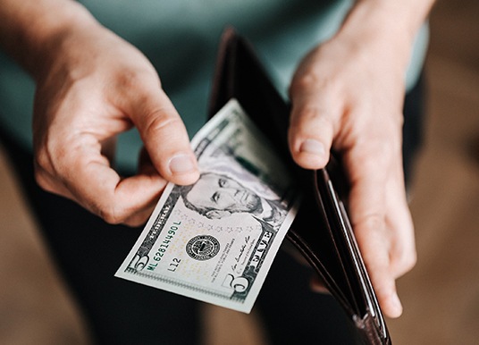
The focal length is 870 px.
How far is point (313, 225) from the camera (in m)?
0.454
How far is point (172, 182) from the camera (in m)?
0.453
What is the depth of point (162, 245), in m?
0.446
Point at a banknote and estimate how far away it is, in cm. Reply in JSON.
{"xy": [219, 219], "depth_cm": 45.7}
